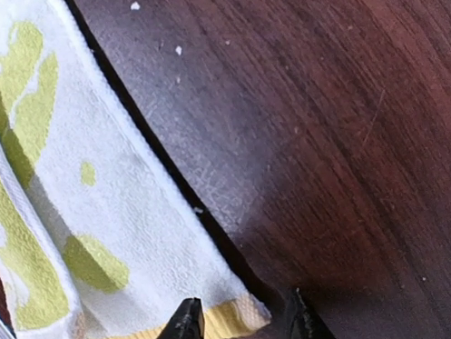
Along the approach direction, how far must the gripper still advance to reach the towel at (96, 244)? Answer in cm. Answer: ~2.3 cm
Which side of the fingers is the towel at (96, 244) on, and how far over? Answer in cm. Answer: left by 5.9 cm
